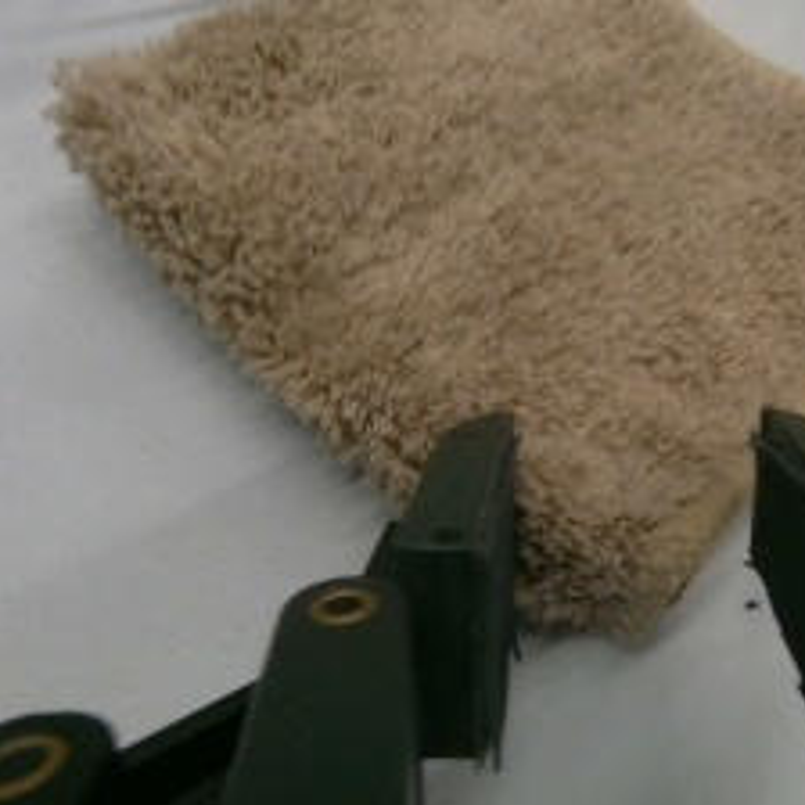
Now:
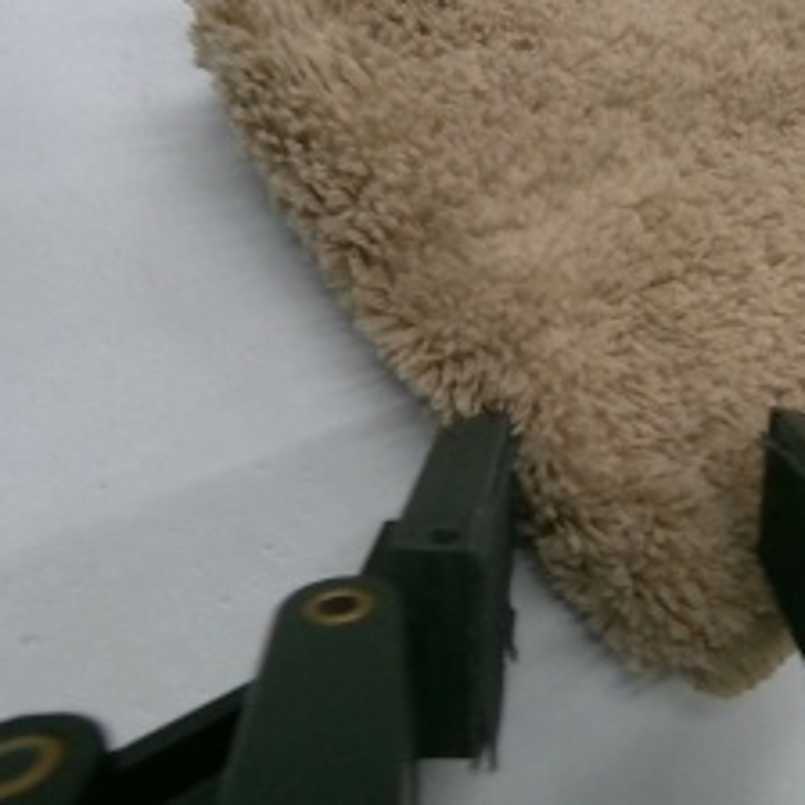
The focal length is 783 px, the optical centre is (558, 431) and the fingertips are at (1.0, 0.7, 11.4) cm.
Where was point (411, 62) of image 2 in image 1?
[263, 128]
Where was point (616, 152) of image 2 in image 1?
[466, 171]
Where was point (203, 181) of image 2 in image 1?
[89, 269]
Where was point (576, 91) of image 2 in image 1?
[422, 120]
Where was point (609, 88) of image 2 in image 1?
[452, 110]
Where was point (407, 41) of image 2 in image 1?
[257, 109]
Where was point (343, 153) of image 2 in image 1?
[213, 220]
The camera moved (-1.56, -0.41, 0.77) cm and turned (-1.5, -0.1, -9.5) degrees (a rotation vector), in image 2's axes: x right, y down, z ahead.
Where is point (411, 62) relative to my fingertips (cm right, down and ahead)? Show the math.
Match in image 1: (263, 128)
Lens distortion: small
With the camera's turn undone = (263, 128) rotated by (1.5, 0.1, 9.5) degrees = (318, 59)
Disparity in x = 318 − 411 = -93 px
Pixels from centre = 318 − 558 = -240 px
Depth = (focal length × move right − pixels from centre × move ahead) / disparity = (783 × (-1.56) − (-240) × 0.77) / (-93) = (-1221.48 − (-184.8)) / (-93) = -1036.68 / (-93) = 11.1 cm
Right of the camera = (x − centre x) × depth / focal length = (411 − 558) × 11.1 / 783 = -2.1 cm
Down from the camera = (y − centre y) × depth / focal length = (62 − 431) × 11.1 / 783 = -5.2 cm
From the fingertips = (right, down, depth) − fingertips = (-2.1, -5.2, 11.1) − (1.0, 0.7, 11.4) = (-3.1, -5.9, -0.3) cm
Between the fingers? no
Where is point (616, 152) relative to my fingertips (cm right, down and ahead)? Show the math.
Match in image 1: (466, 171)
Lens distortion: small
With the camera's turn undone = (466, 171) rotated by (1.5, 0.1, 9.5) degrees = (513, 137)
Disparity in x = 513 − 616 = -103 px
Pixels from centre = 513 − 558 = -45 px
Depth = (focal length × move right − pixels from centre × move ahead) / disparity = (783 × (-1.56) − (-45) × 0.77) / (-103) = (-1221.48 − (-34.65)) / (-103) = -1186.83 / (-103) = 11.5 cm
Right of the camera = (x − centre x) × depth / focal length = (616 − 558) × 11.5 / 783 = 0.9 cm
Down from the camera = (y − centre y) × depth / focal length = (152 − 431) × 11.5 / 783 = -4.1 cm
From the fingertips = (right, down, depth) − fingertips = (0.9, -4.1, 11.5) − (1.0, 0.7, 11.4) = (-0.1, -4.8, 0.1) cm
Between the fingers? no
